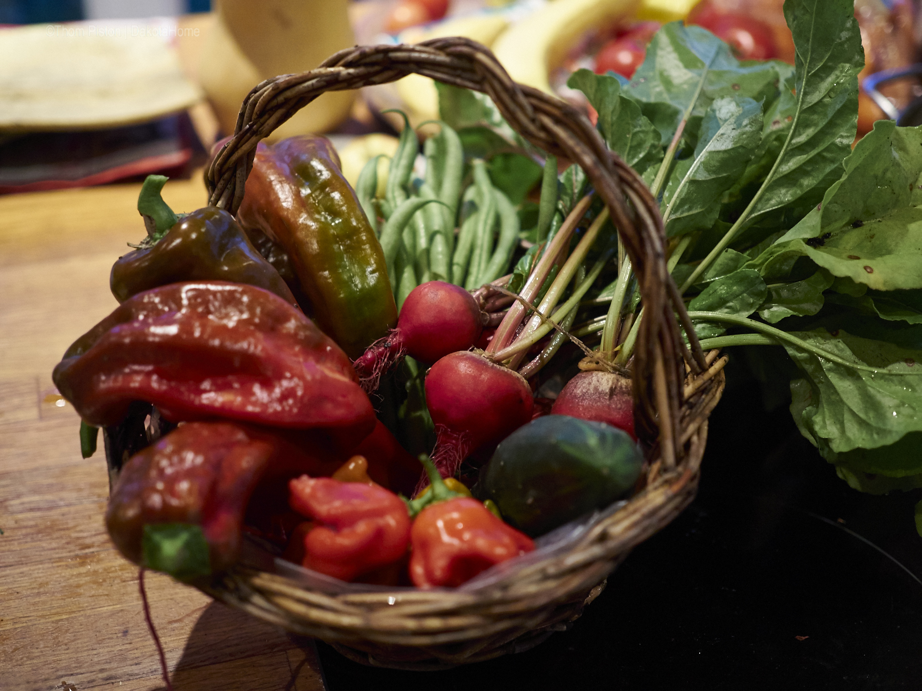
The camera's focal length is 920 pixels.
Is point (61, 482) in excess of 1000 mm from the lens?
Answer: nope
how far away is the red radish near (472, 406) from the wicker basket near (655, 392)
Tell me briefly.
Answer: Around 99 mm, point to point.
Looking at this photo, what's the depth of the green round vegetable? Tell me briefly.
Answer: Estimated at 383 mm.
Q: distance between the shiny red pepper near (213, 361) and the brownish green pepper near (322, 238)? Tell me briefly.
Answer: Just about 113 mm.
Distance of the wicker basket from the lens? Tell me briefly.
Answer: Roughly 394 mm.
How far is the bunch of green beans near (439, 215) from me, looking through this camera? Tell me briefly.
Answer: Its depth is about 591 mm.
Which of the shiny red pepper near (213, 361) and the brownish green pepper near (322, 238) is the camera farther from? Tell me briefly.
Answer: The brownish green pepper lies farther out.
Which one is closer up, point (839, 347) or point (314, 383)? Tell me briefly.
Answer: It looks like point (314, 383) is nearer.
